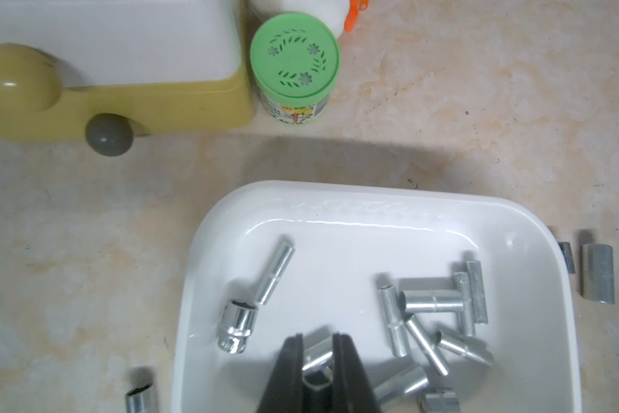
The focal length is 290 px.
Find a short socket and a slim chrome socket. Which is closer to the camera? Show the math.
Short socket: pixel (237, 321), depth ≈ 20.8 cm
Slim chrome socket: pixel (388, 296), depth ≈ 23.0 cm
Comparison: 20.8 < 23.0
Closer to the camera: short socket
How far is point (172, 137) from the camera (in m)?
0.245
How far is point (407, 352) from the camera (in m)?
0.228
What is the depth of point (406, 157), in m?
0.265
